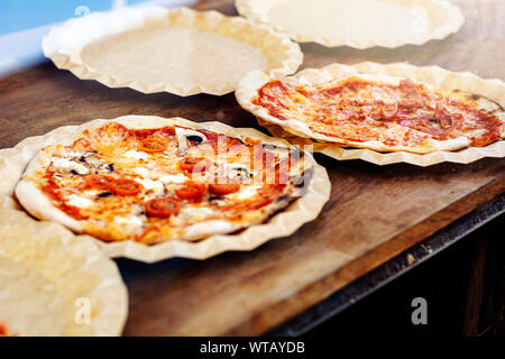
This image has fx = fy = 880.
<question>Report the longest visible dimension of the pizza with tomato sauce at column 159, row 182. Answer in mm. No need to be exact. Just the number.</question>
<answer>292</answer>
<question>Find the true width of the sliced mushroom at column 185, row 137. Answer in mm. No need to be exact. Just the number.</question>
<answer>26</answer>
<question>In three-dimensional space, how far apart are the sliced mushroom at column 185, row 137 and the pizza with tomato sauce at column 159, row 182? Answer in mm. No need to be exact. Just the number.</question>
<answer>84</answer>
